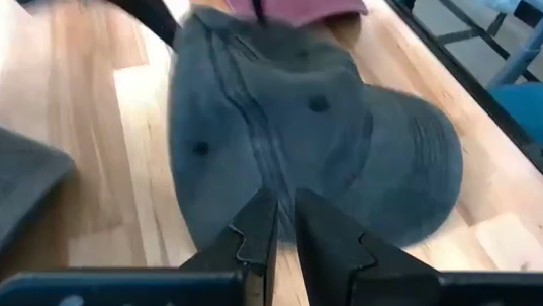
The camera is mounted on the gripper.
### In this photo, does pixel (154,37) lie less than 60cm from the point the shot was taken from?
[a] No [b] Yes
[b]

